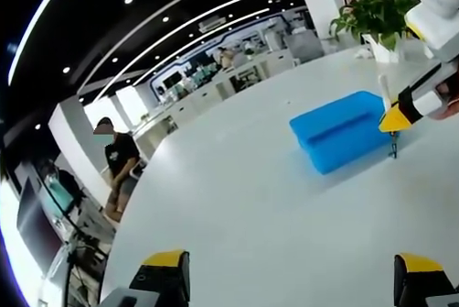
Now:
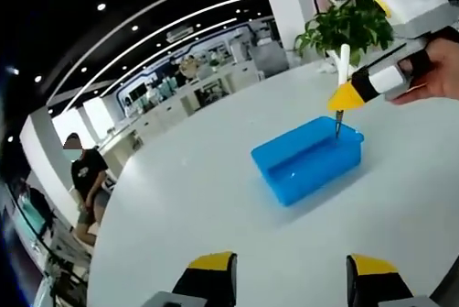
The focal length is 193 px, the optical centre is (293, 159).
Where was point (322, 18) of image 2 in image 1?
[355, 4]
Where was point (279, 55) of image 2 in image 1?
[314, 44]
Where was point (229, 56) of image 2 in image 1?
[263, 45]
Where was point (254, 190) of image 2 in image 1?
[291, 161]
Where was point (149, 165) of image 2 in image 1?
[183, 145]
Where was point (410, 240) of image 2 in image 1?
[449, 214]
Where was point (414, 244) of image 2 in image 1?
[452, 218]
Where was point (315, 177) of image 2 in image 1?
[354, 146]
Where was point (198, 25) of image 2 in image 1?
[231, 15]
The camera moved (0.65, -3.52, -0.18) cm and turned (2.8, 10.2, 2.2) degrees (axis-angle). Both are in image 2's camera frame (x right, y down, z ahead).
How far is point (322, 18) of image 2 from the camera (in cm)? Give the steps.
Match in image 1: (355, 4)
Lens distortion: too large to triangulate
Depth by eye ≈ 57.1 cm
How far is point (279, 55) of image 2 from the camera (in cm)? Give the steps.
Match in image 1: (314, 44)
Lens distortion: too large to triangulate
Depth by eye ≈ 241.0 cm
